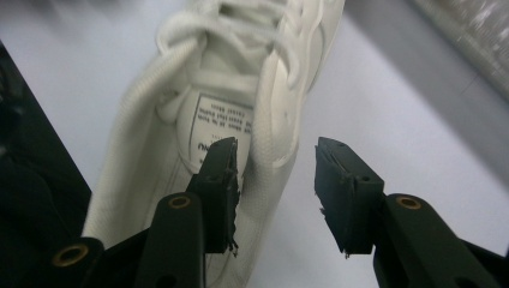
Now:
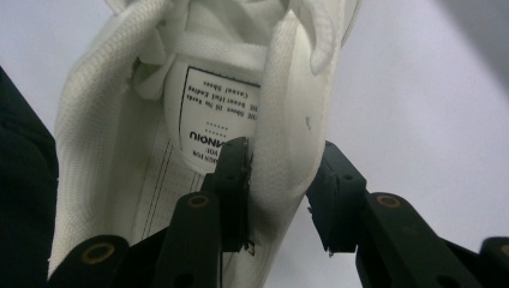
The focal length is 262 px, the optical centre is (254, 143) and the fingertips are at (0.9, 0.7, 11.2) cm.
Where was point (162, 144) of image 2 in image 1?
[172, 160]
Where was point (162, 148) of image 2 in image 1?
[172, 163]
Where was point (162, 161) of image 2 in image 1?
[171, 174]
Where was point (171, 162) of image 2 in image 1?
[178, 175]
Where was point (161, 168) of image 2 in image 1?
[169, 181]
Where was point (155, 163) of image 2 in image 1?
[165, 176]
